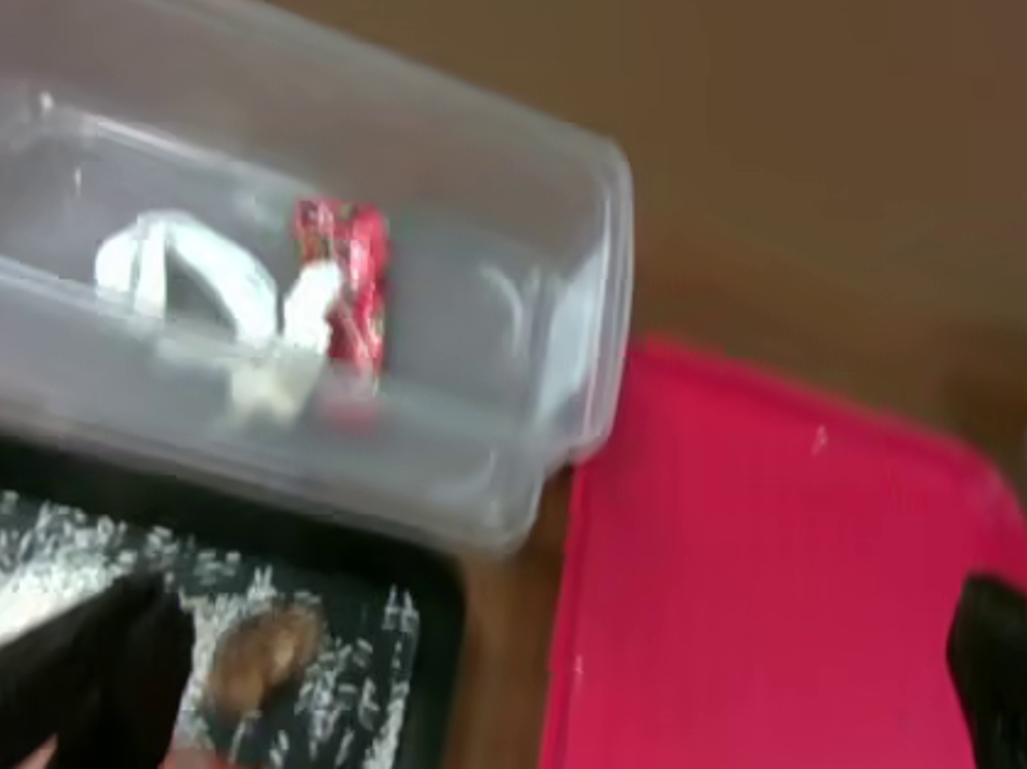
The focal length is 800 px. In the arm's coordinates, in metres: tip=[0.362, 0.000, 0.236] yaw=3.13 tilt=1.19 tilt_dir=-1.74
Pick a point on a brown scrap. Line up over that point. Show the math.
Brown scrap: pixel (263, 652)
Spot straight below the gripper: below the picture
Offset right in the picture ~ -0.030 m
Offset up in the picture ~ 0.061 m
Picture right, in the arm's axes = (cos(yaw), sin(yaw)) = (cos(3.13), sin(3.13)) = (-1.000, 0.012)
Picture up, in the arm's axes = (-sin(yaw), cos(yaw)) = (-0.012, -1.000)
Move = offset right * picture right + offset up * picture up = -0.030 * (-1.000, 0.012) + 0.061 * (-0.012, -1.000) = (0.029, -0.061) m
New position = tip + move = (0.362, 0.000) + (0.029, -0.061) = (0.391, -0.061) m
Length of the move = sqrt(0.029**2 + (-0.061)**2) = 0.068 m
Lined up before the move (within 0.02 m)? 0.068 >= 0.02, so no
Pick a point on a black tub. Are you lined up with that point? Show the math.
Black tub: pixel (408, 620)
Spot straight below the gripper: below the picture
Offset right in the picture ~ 0.024 m
Offset up in the picture ~ 0.086 m
Picture right, in the arm's axes = (cos(yaw), sin(yaw)) = (cos(3.13), sin(3.13)) = (-1.000, 0.012)
Picture up, in the arm's axes = (-sin(yaw), cos(yaw)) = (-0.012, -1.000)
Move = offset right * picture right + offset up * picture up = 0.024 * (-1.000, 0.012) + 0.086 * (-0.012, -1.000) = (-0.025, -0.086) m
New position = tip + move = (0.362, 0.000) + (-0.025, -0.086) = (0.337, -0.086) m
Length of the move = sqrt((-0.025)**2 + (-0.086)**2) = 0.090 m
Lined up (within 0.02 m)? 0.090 >= 0.02, so no
